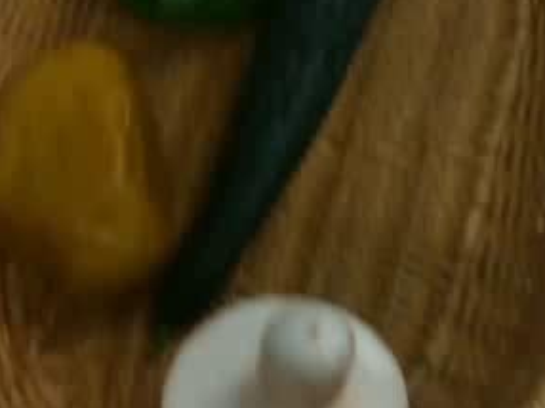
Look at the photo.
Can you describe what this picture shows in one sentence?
A blurry, dim close-up shows a yellow item that looks like a pepper, a long dark green cucumber-like vegetable, part of a green object and a white rounded object against a brown wood-patterned surface.

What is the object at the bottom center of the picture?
It is a smooth, white, rounded object with a knob-like bump, though exactly what it is isn't clear.

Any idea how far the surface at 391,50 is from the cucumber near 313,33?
4.9 cm

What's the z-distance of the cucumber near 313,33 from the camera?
39.5 cm

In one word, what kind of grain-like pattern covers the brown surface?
Woodgrain

